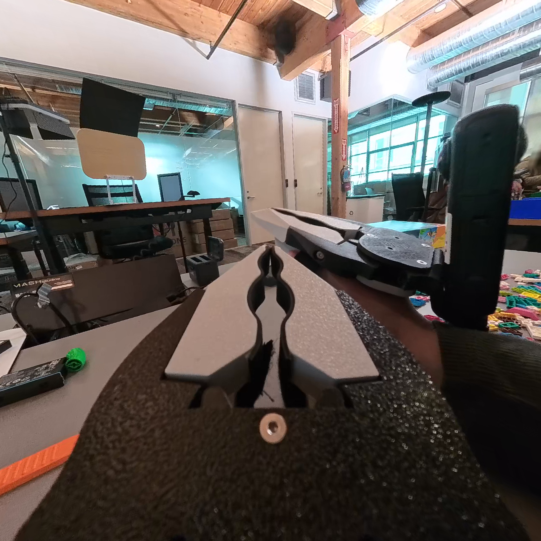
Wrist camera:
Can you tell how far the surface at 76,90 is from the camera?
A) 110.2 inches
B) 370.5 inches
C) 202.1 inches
A
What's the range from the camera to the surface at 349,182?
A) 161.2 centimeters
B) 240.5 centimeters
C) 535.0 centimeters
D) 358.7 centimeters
D
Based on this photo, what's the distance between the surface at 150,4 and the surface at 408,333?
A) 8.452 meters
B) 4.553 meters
B
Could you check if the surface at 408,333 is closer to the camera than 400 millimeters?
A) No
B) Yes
B
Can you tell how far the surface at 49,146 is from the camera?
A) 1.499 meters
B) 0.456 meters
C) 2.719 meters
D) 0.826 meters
C
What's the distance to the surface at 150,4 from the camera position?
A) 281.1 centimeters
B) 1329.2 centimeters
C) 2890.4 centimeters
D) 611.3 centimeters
A
